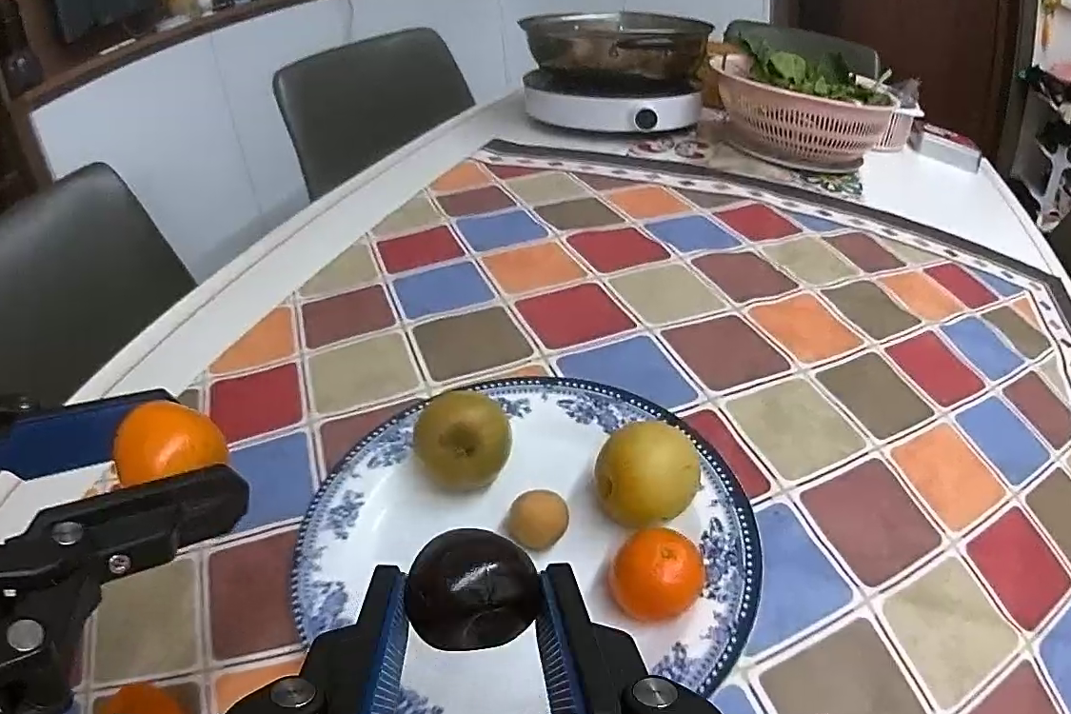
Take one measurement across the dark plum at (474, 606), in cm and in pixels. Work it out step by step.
True size ≈ 2.5 cm
Endpoints: (465, 528), (480, 649)
Apparent size = √((480 − 465)² + (649 − 528)²) = 122 px
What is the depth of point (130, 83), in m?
0.76
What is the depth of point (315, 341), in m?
0.42
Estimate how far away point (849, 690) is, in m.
0.20
